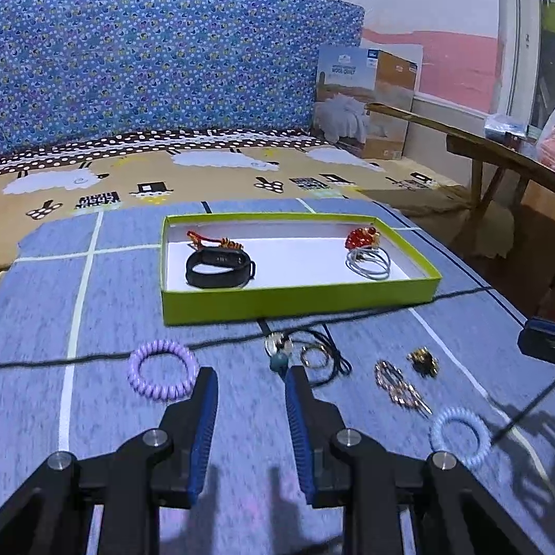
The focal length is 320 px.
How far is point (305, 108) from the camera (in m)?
1.44
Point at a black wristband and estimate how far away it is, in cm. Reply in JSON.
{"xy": [235, 260], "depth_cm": 32.2}
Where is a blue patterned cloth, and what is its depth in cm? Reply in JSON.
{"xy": [76, 57], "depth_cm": 90.3}
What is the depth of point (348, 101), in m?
1.21
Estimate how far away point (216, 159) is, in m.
1.01
